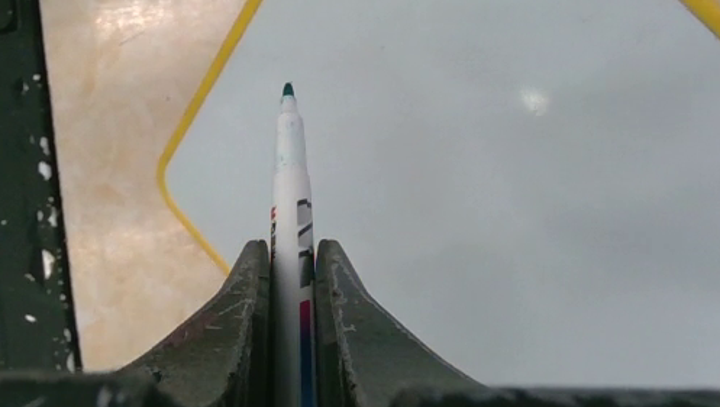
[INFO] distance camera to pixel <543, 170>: 23.9 centimetres
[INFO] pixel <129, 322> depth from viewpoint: 39.5 centimetres
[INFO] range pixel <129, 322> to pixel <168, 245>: 5.4 centimetres
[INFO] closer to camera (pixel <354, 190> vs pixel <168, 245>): Pixel <354, 190>
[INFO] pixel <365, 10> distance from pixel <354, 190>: 8.5 centimetres
